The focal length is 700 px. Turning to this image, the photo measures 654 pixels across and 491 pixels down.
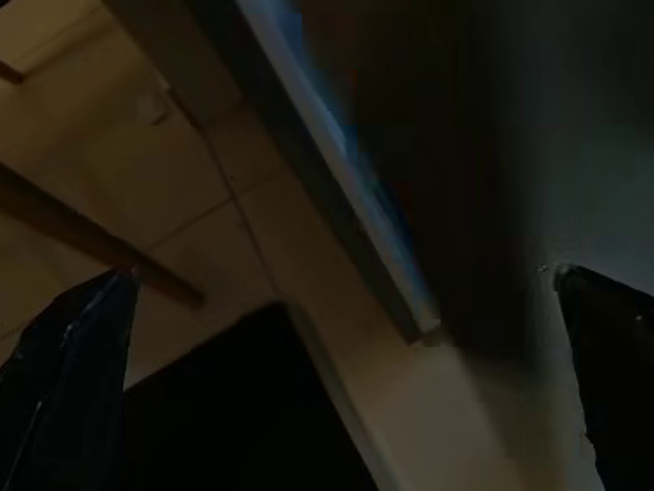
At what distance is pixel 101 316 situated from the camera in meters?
0.09

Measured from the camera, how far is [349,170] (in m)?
0.52

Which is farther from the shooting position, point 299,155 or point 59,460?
point 299,155

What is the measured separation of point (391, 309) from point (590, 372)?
0.61m

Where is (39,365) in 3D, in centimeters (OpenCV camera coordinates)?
(-3.3, 1.4, 7.9)

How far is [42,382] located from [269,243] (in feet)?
2.74

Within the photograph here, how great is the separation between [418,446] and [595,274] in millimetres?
655

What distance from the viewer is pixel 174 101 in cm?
106.5

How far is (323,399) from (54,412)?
73.7cm

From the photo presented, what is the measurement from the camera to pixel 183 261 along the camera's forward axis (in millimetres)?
944

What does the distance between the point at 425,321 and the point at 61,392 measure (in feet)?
2.29

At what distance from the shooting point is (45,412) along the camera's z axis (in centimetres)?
7.3

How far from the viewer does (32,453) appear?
0.227ft

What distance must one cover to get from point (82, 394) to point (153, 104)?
1.09m

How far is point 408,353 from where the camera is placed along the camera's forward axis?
0.78 m

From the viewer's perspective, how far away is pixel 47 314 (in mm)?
89

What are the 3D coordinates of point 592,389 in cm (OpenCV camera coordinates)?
(3.8, 2.1, 10.2)

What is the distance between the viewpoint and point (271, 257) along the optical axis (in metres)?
0.90

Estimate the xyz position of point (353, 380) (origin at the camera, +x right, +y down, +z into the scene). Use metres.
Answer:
(0.029, 0.150, 0.787)
